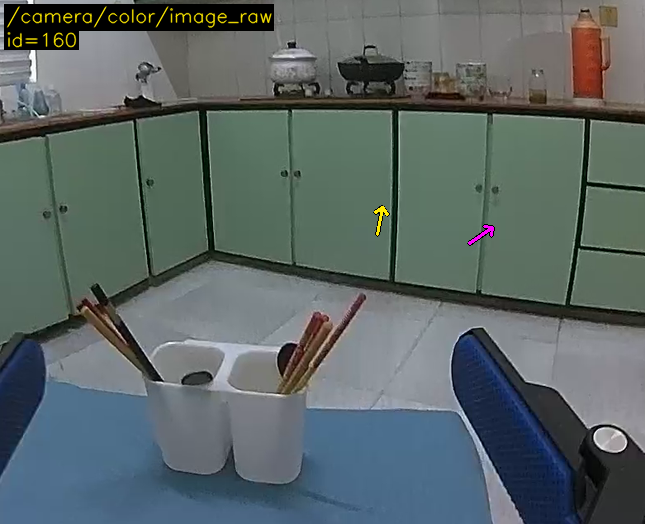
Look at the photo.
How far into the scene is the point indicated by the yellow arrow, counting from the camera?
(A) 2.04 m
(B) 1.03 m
A

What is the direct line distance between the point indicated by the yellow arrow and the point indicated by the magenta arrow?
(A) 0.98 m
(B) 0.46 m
B

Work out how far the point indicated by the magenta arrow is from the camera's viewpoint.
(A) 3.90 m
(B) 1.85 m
B

